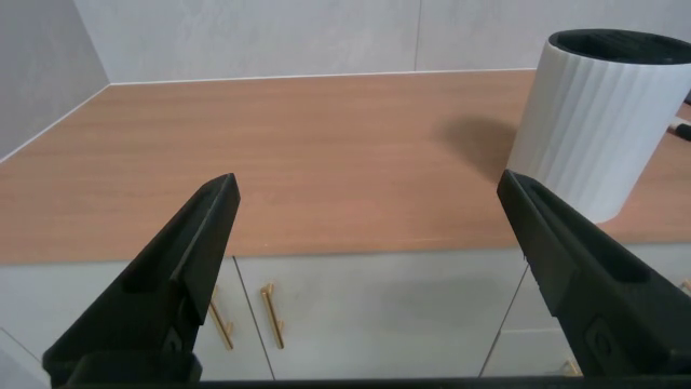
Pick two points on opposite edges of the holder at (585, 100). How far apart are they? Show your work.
Real size ≈ 13.7 cm
Opposite edges: (537, 72), (659, 143)
Size in the image = √((659 − 537)² + (143 − 72)²) = 141 px
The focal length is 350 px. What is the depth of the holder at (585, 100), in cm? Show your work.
Distance = focal length × real size / size in the image = 350 × 13.7 / 141 = 34.0 cm
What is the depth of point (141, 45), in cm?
79.3
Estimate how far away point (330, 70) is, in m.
0.833
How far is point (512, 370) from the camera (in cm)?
62.6
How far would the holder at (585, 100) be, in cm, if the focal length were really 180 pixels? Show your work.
Distance = focal length × real size / size in the image = 180 × 13.7 / 141 = 17.5 cm
